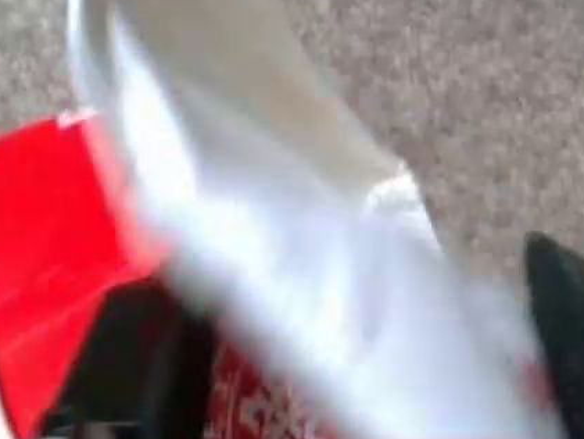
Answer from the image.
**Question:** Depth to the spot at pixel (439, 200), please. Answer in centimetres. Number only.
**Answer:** 15.7

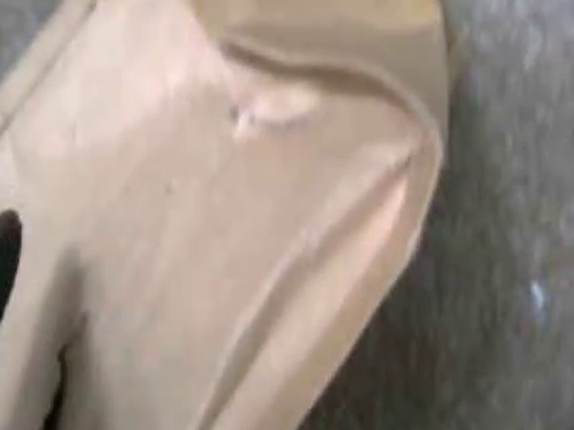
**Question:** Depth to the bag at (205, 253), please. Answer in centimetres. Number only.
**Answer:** 11.7

